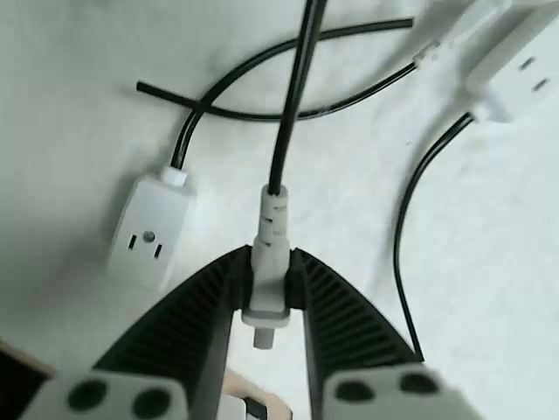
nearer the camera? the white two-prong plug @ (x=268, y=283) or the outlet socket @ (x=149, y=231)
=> The white two-prong plug.
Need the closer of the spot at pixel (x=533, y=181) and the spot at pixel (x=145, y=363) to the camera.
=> The spot at pixel (x=145, y=363).
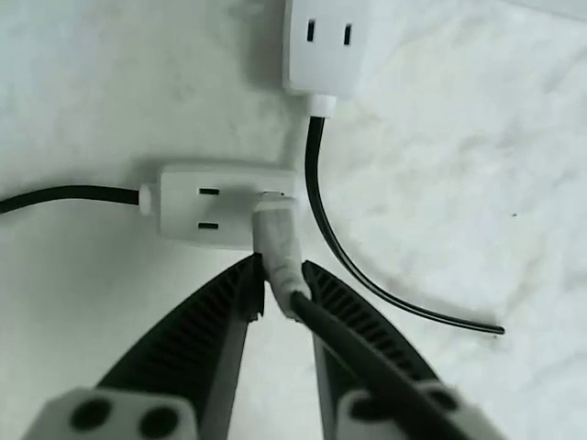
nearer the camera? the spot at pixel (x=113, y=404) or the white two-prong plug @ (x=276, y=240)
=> The spot at pixel (x=113, y=404).
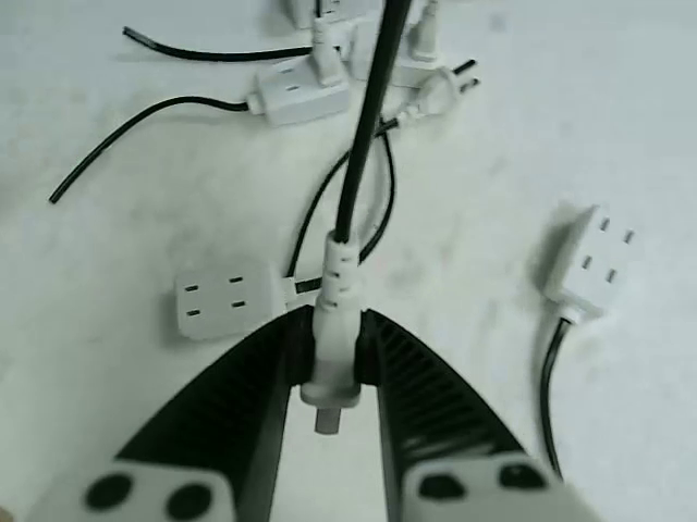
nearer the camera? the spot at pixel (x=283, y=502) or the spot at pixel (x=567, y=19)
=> The spot at pixel (x=283, y=502).
